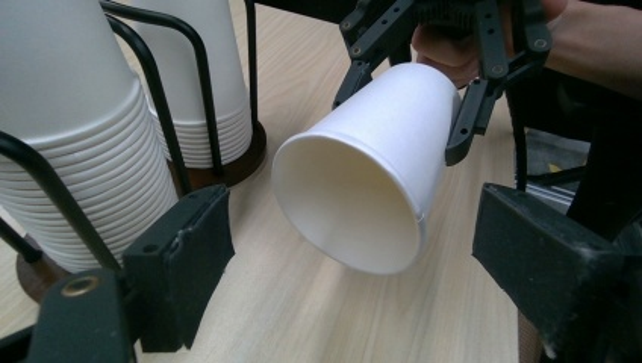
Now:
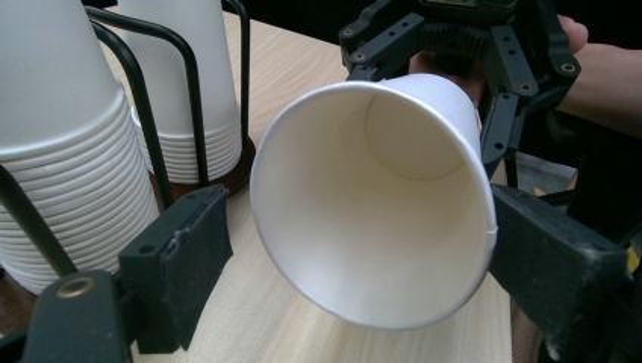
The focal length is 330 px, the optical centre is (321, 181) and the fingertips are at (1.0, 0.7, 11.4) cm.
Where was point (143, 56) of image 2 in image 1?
[155, 46]
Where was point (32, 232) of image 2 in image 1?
[67, 214]
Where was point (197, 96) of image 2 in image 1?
[208, 83]
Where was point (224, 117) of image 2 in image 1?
[235, 101]
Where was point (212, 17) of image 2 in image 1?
[218, 3]
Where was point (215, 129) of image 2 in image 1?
[227, 114]
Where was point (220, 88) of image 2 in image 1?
[229, 74]
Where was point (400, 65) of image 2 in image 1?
[398, 45]
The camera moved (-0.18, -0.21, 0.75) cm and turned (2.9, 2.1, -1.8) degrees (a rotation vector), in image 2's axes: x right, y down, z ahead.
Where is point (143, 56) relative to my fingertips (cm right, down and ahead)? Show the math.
In image 1: (155, 46)
Lens distortion: small
Corrected for the turn = (155, 46) rotated by (-2.9, -2.1, 1.8) degrees = (147, 57)
Shift in x = 147 − 143 = 4 px, too small to triangulate
Depth ≈ 18.5 cm
Right of the camera ≈ -10.1 cm
Down from the camera ≈ -7.1 cm
From the fingertips = (right, down, depth) − fingertips = (-10.1, -7.1, 18.5) − (1.0, 0.7, 11.4) = (-11.1, -7.8, 7.1) cm
Between the fingers? no
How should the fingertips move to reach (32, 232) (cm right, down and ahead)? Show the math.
In image 1: (67, 214)
Lens distortion: small
Corrected for the turn = (67, 214) rotated by (-2.9, -2.1, 1.8) degrees = (44, 224)
Shift in x = 44 − 32 = 12 px
Pixels from centre = 44 − 321 = -277 px
Depth = (focal length × move right − pixels from centre × move ahead) ÷ shift = (330 × (-0.18) − (-277) × 0.75) ÷ 12 = (-59.4 − (-207.75)) ÷ 12 = 148.35 ÷ 12 = 12.4 cm
Right of the camera = (x − centre x) × depth ÷ focal length = (32 − 321) × 12.4 ÷ 330 = -10.9 cm
Down from the camera = (y − centre y) × depth ÷ focal length = (232 − 181) × 12.4 ÷ 330 = 1.9 cm
From the fingertips = (right, down, depth) − fingertips = (-10.9, 1.9, 12.4) − (1.0, 0.7, 11.4) = (-11.9, 1.2, 1.0) cm
Between the fingers? no
